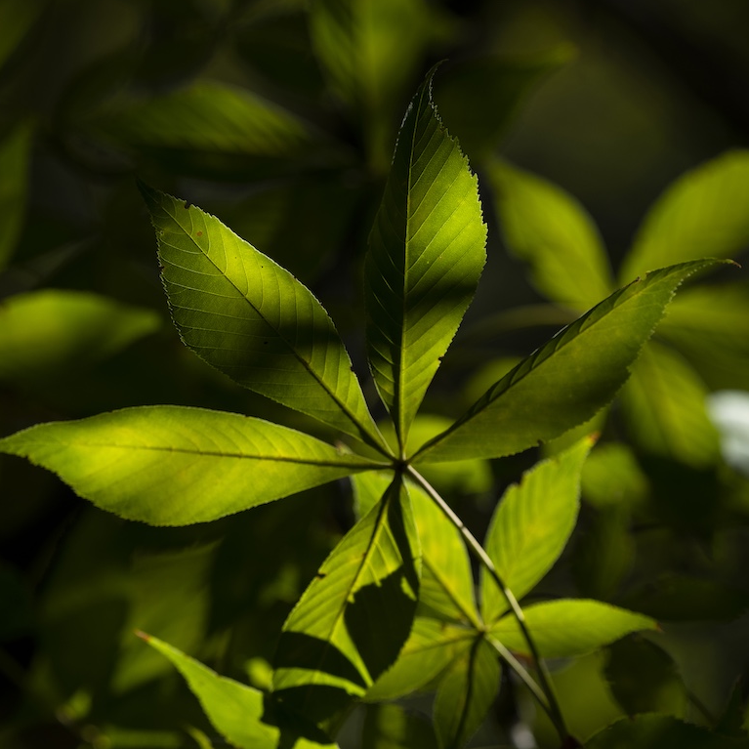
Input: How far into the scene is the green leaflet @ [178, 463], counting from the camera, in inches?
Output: 14.1
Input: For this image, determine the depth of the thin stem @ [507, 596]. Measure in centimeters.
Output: 37.9
